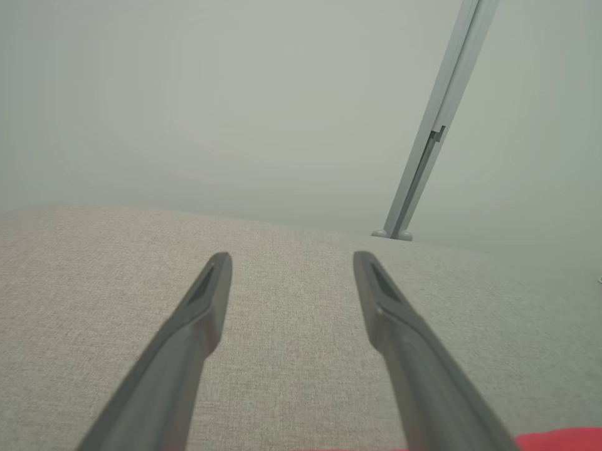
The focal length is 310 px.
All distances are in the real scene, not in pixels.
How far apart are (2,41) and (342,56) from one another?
1.981 feet

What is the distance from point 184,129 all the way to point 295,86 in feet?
0.779

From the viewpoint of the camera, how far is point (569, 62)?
0.573m

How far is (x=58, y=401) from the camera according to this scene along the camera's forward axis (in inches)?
7.23

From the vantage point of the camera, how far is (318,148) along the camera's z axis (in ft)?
2.142

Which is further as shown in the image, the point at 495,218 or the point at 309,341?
the point at 495,218

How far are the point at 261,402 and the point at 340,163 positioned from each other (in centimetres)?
54.2

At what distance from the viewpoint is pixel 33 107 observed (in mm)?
564

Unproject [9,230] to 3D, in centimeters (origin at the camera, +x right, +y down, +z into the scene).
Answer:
(-33.1, 0.6, 33.7)

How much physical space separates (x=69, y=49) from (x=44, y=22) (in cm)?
5.4

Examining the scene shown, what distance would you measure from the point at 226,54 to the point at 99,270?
0.441 meters

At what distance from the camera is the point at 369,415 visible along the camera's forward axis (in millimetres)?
207

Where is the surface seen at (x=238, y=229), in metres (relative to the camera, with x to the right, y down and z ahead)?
(-0.083, 0.006, 0.411)

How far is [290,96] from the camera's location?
1.957 feet

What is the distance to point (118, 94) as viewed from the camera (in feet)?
1.864

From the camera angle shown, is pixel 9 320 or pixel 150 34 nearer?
pixel 9 320

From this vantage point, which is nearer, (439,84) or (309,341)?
(309,341)

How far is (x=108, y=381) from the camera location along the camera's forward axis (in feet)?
0.654

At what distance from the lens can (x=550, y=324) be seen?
32.9cm

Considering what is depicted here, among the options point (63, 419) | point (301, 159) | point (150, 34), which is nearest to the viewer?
point (63, 419)

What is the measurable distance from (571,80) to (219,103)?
699mm

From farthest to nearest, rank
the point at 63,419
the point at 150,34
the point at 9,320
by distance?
the point at 150,34 → the point at 9,320 → the point at 63,419

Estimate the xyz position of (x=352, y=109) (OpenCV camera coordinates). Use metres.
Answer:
(0.103, -0.234, 0.618)
